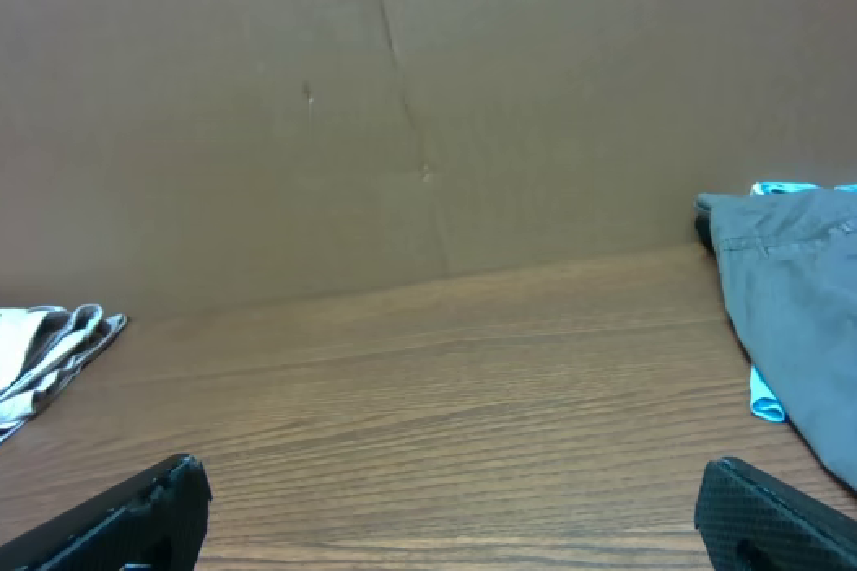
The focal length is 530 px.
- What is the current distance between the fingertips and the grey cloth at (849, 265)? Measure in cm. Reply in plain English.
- Estimated at 41.6 cm.
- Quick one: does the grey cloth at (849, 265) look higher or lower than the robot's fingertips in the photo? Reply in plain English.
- The grey cloth at (849, 265) is higher in the photo.
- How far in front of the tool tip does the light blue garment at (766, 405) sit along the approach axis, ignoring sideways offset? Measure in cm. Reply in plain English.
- Looks like 21.0 cm.
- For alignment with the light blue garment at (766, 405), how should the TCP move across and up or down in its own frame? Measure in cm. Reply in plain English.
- Move 20.4 cm right and 14.0 cm down.
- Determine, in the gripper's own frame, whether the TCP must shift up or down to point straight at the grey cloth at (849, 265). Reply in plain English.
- It's down in the gripper's frame.
